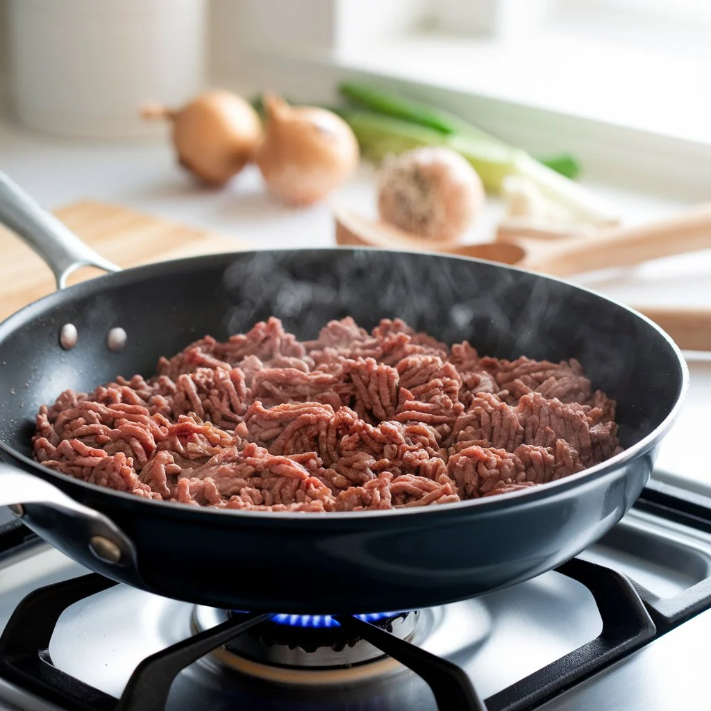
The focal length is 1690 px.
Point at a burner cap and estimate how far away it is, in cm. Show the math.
Position in the image: (308, 638)
Edge pixels: (198, 627), (407, 638)
Apparent size = sqrt((407 - 198)^2 + (638 - 627)^2) = 209 px
Real size ≈ 8.5 cm
Distance from the camera = focal length * real size / apparent size = 1690 * 8.5 / 209 = 68.7 cm
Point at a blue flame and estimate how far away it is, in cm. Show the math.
Position in the image: (323, 620)
Edge pixels: (235, 612), (400, 613)
Apparent size = sqrt((400 - 235)^2 + (613 - 612)^2) = 165 px
Real size ≈ 6.7 cm
Distance from the camera = focal length * real size / apparent size = 1690 * 6.7 / 165 = 68.6 cm
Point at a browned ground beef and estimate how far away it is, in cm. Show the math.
Position in the image: (331, 424)
Edge pixels: (37, 428), (613, 416)
Apparent size = sqrt((613 - 37)^2 + (428 - 416)^2) = 576 px
Real size ≈ 25.2 cm
Distance from the camera = focal length * real size / apparent size = 1690 * 25.2 / 576 = 73.9 cm
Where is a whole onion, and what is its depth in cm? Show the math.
Position in the image: (212, 134)
Edge pixels: (144, 108), (255, 149)
Apparent size = sqrt((255 - 144)^2 + (149 - 108)^2) = 118 px
Real size ≈ 8.6 cm
Distance from the camera = focal length * real size / apparent size = 1690 * 8.6 / 118 = 123.2 cm
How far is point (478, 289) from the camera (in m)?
0.853
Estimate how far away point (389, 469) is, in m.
0.706
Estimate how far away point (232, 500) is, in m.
0.671
